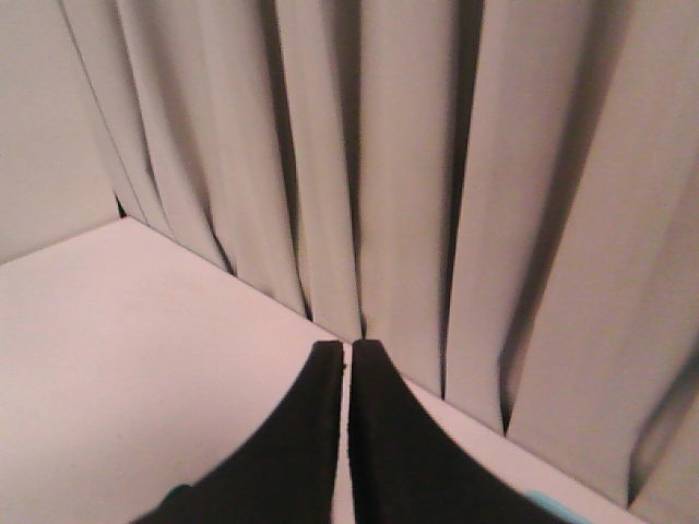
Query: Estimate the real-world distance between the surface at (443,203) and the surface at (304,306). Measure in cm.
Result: Best guess: 31.4 centimetres.
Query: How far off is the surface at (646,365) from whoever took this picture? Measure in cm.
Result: The depth is 42.0 centimetres.
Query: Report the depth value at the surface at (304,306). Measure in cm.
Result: 74.0 centimetres from the camera.
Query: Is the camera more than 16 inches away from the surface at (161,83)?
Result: Yes
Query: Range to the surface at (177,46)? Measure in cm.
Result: Depth: 67.0 centimetres.
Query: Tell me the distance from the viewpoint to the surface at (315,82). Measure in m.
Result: The surface at (315,82) sits about 0.516 metres away.
